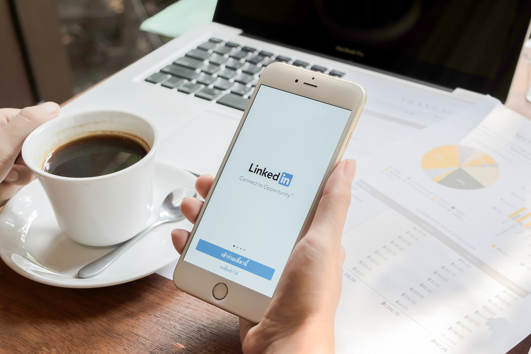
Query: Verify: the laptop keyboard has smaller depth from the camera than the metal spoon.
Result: no
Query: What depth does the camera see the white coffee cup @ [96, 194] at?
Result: around 35.7 cm
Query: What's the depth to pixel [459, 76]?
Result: around 54.2 cm
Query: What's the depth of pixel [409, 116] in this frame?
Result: around 51.4 cm
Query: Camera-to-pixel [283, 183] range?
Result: around 36.2 cm
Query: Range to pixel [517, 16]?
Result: around 49.4 cm
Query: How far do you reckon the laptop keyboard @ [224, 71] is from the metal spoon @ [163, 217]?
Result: around 21.2 cm
